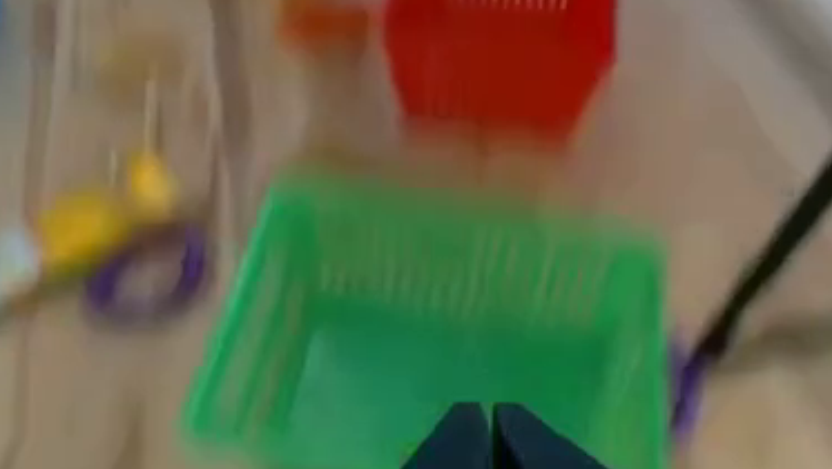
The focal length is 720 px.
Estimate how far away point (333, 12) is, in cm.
41.4
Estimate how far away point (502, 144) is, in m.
0.37
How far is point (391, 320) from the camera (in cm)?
31.0
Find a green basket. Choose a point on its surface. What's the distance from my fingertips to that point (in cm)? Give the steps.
Where the fingertips would meet: pixel (503, 425), depth ≈ 10.9 cm
Green basket: pixel (440, 338), depth ≈ 30.6 cm
Forward = object depth - fingertip depth = 30.6 - 10.9 = 19.7 cm
Right of the fingertips ≈ -0.8 cm
Down from the fingertips ≈ -0.3 cm
Total distance = √(forward² + right² + down²) = √(19.7² + (-0.8)² + (-0.3)²) = 19.7 cm
